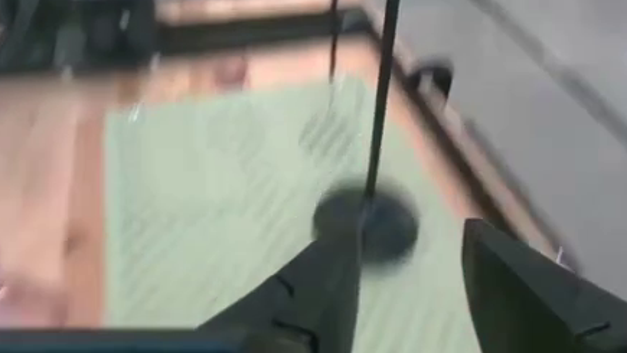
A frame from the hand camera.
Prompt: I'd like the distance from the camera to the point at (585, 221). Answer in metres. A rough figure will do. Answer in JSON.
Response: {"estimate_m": 1.55}

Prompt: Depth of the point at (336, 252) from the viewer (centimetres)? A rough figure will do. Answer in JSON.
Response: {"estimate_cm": 9}

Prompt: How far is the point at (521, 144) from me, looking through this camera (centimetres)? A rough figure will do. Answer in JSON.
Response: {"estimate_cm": 180}

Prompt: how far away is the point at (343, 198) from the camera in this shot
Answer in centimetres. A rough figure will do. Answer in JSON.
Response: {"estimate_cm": 31}

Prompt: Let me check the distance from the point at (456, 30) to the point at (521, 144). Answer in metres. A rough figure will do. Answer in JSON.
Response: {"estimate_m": 0.86}

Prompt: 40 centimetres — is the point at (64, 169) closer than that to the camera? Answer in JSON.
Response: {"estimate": false}

